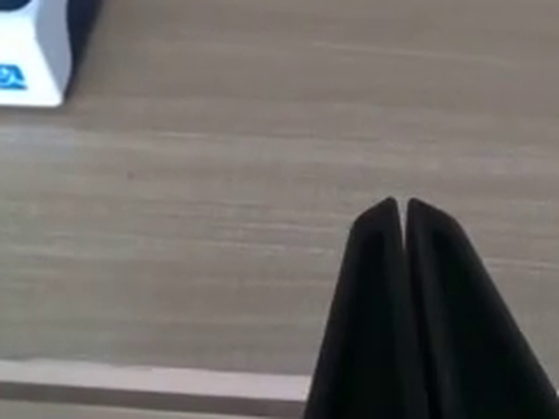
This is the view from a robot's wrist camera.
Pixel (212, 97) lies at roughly 46.2 cm from the camera.
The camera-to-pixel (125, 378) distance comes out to 35.5 cm.
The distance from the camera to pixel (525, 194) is 41.5 cm.
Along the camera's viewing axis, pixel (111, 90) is 46.6 cm out.
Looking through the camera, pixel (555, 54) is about 48.4 cm away.
